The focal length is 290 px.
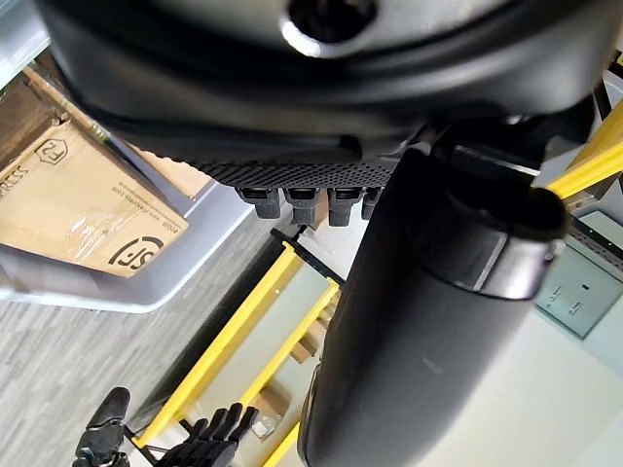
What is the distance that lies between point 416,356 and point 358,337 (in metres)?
0.01

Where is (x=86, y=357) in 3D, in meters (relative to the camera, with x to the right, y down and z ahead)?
(-0.984, 0.463, 1.212)

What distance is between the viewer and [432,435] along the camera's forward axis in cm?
7.7

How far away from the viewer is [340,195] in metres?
0.14

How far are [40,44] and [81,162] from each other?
0.446ft

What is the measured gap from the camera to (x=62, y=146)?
0.993ft

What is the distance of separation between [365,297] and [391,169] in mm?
46

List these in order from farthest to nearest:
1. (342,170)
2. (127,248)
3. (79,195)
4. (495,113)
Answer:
(127,248) > (79,195) > (342,170) > (495,113)

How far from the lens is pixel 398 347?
66 millimetres

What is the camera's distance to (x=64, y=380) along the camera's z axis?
118.8 centimetres

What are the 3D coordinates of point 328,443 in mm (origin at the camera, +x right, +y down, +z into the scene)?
(1, 58, 87)

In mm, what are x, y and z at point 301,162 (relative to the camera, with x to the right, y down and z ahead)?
(-6, -20, 72)

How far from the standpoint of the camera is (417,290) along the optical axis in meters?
0.06

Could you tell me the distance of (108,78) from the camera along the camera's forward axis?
48mm

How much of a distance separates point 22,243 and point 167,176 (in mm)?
212

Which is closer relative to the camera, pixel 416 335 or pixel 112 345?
pixel 416 335

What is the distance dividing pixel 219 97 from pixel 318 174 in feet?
0.16

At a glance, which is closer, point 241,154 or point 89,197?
point 241,154

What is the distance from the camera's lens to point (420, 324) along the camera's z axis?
0.206 feet

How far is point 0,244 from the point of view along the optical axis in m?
0.31

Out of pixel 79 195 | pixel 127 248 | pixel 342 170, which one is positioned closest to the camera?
pixel 342 170

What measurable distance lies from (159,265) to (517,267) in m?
0.60

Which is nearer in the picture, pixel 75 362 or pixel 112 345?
pixel 75 362
